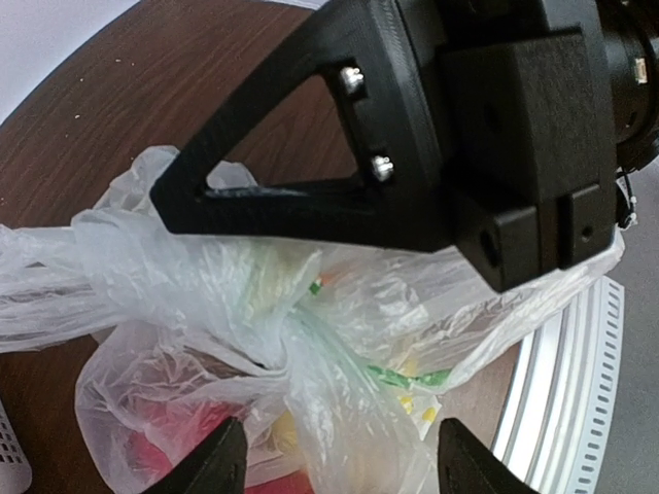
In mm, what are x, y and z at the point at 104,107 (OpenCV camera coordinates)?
(-283, -182, 328)

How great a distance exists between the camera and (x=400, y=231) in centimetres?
8.2

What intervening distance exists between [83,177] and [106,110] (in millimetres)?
101

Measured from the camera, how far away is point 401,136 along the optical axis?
2.72 inches

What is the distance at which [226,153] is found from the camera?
0.260 ft

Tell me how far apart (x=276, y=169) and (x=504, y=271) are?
0.901 feet

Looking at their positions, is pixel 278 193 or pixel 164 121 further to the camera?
pixel 164 121

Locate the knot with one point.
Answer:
(273, 345)

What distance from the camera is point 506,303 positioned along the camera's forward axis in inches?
5.09

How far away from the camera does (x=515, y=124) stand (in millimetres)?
49

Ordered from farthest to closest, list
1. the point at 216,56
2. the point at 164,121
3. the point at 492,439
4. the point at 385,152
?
the point at 216,56
the point at 164,121
the point at 492,439
the point at 385,152

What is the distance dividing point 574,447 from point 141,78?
0.614 metres

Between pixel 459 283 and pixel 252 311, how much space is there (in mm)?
71

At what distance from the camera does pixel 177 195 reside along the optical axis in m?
0.085

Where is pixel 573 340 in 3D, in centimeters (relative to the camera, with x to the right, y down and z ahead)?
(21.7, 7.6, 26.4)

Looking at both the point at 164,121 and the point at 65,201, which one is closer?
the point at 65,201

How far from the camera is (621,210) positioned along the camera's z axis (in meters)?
0.330

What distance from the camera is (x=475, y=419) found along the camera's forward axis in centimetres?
23.3
